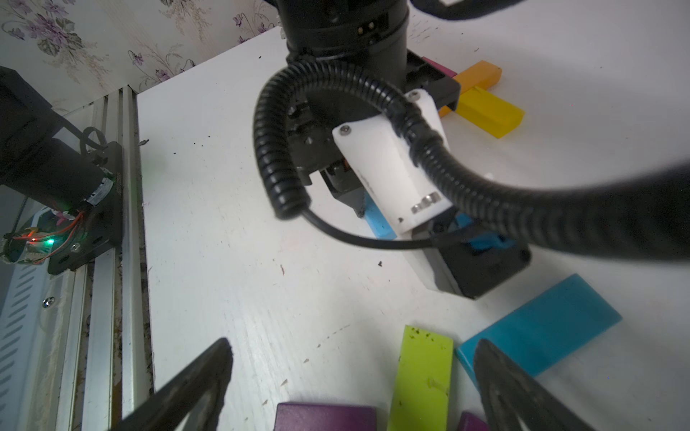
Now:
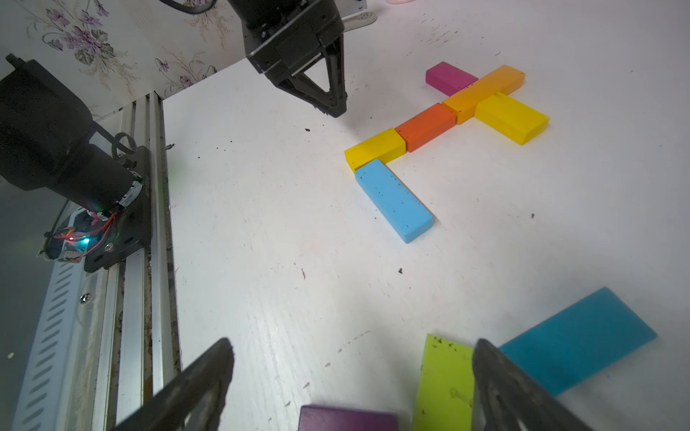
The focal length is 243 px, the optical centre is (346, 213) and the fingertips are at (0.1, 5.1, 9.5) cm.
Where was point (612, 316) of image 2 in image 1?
[582, 301]
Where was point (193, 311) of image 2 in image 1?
[167, 311]
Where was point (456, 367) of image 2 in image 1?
[433, 356]
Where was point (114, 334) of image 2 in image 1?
[80, 339]
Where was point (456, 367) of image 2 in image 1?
[433, 357]
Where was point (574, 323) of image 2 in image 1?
[546, 309]
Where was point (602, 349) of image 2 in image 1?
[573, 332]
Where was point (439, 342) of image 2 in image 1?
[416, 333]
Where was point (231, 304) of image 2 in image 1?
[207, 303]
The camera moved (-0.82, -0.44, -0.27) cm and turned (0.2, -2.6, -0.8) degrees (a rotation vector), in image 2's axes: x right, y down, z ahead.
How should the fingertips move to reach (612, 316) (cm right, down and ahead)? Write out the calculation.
In image 1: (582, 301)
Lens distortion: small
With the camera's turn undone = (582, 301) rotated by (-0.2, 2.6, 0.8) degrees = (603, 310)
Disparity in x = 603 - 612 = -9 px, too small to triangulate
Estimated depth ≈ 14.2 cm
Right of the camera ≈ 15.7 cm
Down from the camera ≈ 5.6 cm
From the fingertips = (right, down, depth) - fingertips = (15.7, 5.6, 14.2) - (0.1, 5.1, 9.5) = (15.6, 0.5, 4.7) cm
Between the fingers? no
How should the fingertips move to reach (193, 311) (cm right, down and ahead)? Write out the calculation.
In image 1: (167, 311)
Lens distortion: small
With the camera's turn undone = (167, 311) rotated by (-0.2, 2.6, 0.8) degrees = (182, 307)
Disparity in x = 182 - 193 = -11 px
Pixels from centre = 182 - 346 = -164 px
Depth = (focal length * move right - pixels from centre * move ahead) / disparity = (243 * (-0.82) - (-164) * (-0.27)) / (-11) = (-199.26 - 44.28) / (-11) = -243.54 / (-11) = 22.1 cm
Right of the camera ≈ -14.0 cm
Down from the camera ≈ 8.3 cm
From the fingertips = (right, down, depth) - fingertips = (-14.0, 8.3, 22.1) - (0.1, 5.1, 9.5) = (-14.1, 3.2, 12.6) cm
Between the fingers? no
